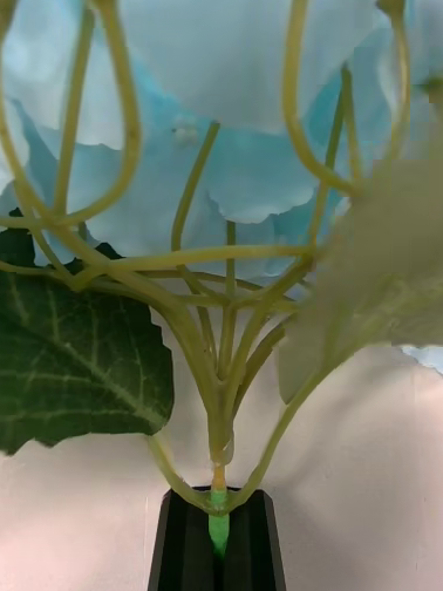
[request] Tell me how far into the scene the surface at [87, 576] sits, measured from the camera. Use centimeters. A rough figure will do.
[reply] 11cm.
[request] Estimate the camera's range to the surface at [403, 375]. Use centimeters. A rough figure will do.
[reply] 12cm.
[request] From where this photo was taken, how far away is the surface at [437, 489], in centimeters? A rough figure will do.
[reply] 12cm.
